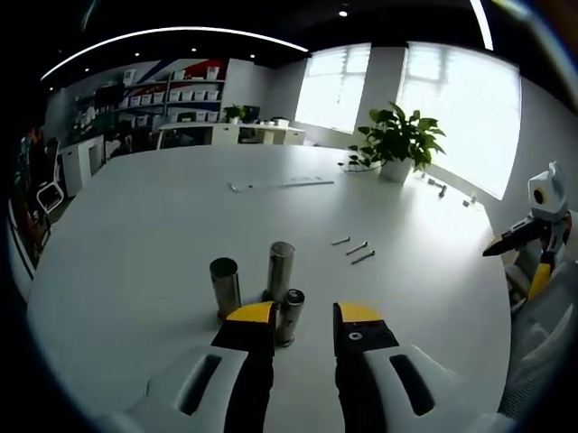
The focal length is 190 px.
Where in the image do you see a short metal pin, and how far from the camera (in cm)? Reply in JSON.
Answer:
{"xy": [291, 311], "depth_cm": 10.8}

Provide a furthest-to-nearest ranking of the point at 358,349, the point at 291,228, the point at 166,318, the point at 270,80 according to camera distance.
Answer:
the point at 270,80 > the point at 291,228 > the point at 166,318 > the point at 358,349

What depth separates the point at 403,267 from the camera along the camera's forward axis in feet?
0.823

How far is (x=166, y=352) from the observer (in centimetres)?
9.5

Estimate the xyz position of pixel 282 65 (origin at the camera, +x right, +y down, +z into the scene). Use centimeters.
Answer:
(-49.6, -419.3, 389.8)

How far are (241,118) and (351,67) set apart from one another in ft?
7.404

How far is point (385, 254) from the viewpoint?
0.273 m

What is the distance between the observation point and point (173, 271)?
0.169 metres

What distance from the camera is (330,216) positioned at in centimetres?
35.2

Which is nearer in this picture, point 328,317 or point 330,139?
point 328,317

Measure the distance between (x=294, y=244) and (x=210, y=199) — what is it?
18.7cm

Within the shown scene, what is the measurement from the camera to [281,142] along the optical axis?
3131mm

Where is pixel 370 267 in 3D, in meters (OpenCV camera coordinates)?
(0.095, 0.064, 0.241)

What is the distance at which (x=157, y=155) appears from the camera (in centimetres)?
55.8

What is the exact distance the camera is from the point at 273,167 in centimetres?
58.3

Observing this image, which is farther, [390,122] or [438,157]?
[438,157]

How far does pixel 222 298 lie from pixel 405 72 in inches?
125.83

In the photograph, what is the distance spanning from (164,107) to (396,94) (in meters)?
5.103
